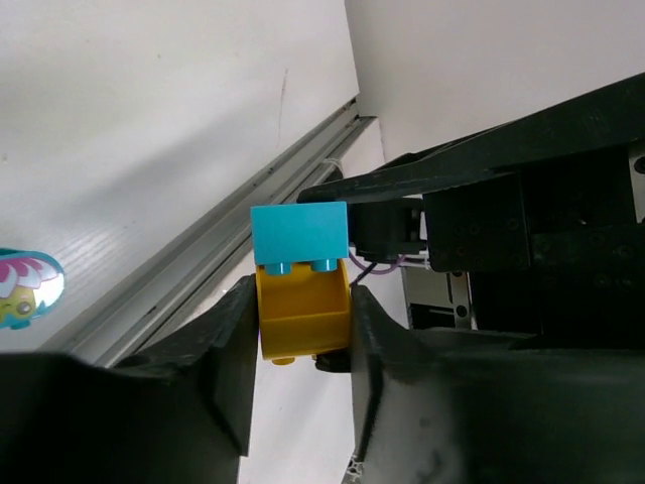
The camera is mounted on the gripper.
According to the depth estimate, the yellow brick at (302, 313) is 137mm from the camera.
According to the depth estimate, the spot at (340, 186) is 145mm from the camera.
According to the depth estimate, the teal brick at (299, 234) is 132mm from the camera.
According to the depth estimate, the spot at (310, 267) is 136mm from the camera.
